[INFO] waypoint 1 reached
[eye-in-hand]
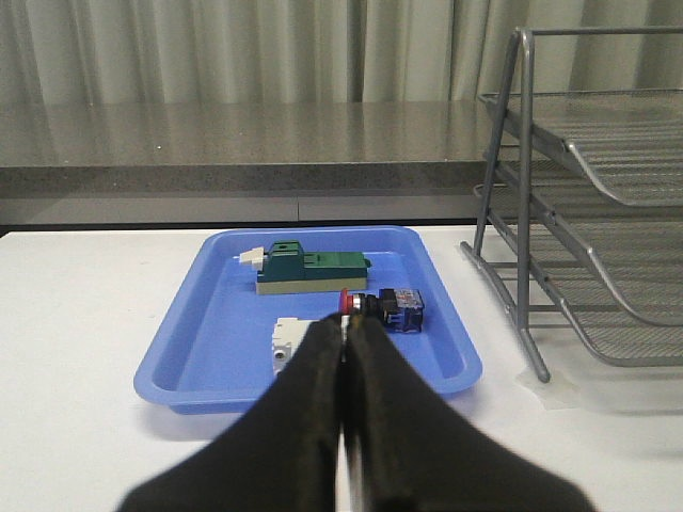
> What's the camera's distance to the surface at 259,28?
1.226 m.
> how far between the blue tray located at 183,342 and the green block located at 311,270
0.155 m.
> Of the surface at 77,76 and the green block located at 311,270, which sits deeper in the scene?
The surface at 77,76.
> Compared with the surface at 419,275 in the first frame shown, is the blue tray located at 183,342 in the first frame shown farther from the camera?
No.
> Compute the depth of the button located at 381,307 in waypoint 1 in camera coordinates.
0.486 m.
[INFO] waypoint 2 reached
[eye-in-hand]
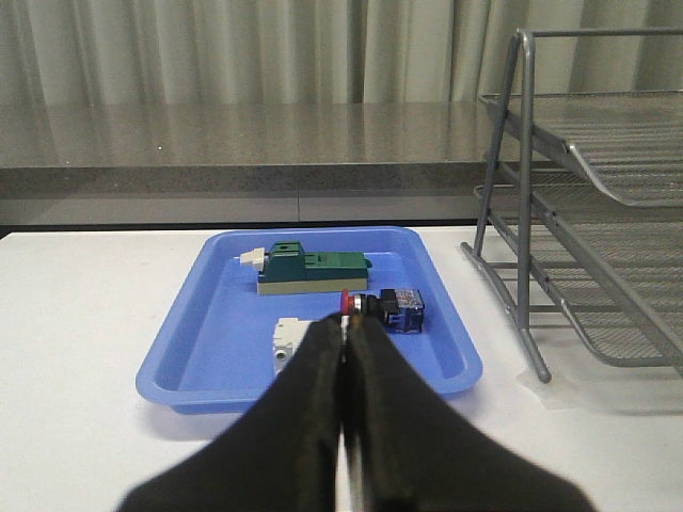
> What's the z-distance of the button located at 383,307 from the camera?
0.487 m.
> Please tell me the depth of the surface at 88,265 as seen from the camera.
0.648 m.
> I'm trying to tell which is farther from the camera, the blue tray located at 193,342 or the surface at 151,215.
The surface at 151,215.
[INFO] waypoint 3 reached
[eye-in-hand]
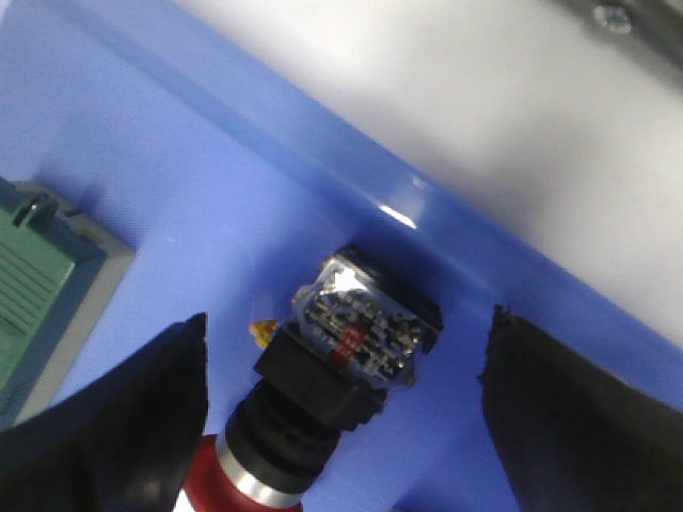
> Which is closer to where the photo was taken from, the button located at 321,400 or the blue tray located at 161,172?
The button.
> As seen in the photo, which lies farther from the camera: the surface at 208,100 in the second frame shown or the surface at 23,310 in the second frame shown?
The surface at 208,100 in the second frame shown.
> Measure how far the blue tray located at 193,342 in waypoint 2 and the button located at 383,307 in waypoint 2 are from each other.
0.176 m.
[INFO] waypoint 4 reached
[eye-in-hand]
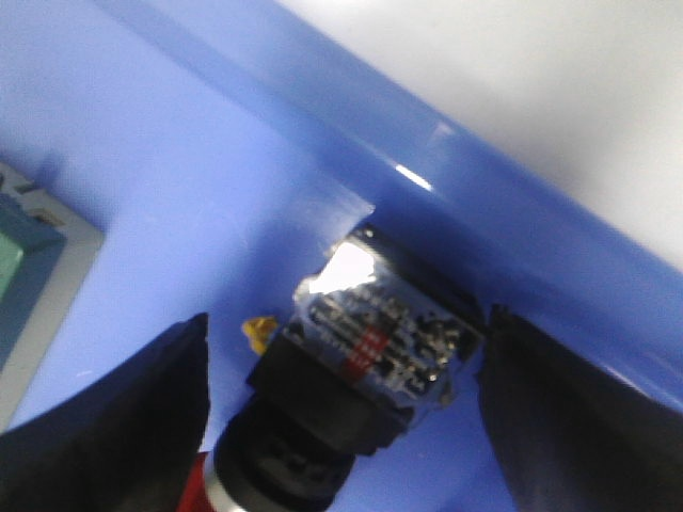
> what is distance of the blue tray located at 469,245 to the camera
0.109 m.
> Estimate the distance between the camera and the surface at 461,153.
0.095 m.
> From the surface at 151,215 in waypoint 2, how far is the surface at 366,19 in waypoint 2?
0.714 m.
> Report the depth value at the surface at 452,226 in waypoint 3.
0.126 m.
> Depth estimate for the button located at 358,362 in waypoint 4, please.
0.103 m.
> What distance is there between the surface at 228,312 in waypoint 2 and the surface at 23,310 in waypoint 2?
0.219 m.
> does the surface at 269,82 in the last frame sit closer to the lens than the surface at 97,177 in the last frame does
Yes.
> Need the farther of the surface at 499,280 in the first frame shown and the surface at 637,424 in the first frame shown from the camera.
The surface at 499,280 in the first frame shown.
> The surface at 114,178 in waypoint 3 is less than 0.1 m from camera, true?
No.
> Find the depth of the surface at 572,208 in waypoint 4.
0.093 m.
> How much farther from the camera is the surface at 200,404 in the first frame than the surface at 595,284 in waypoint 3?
0.224 m.
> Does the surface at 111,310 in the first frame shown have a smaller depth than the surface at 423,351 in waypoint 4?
No.
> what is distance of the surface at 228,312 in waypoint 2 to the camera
0.531 m.
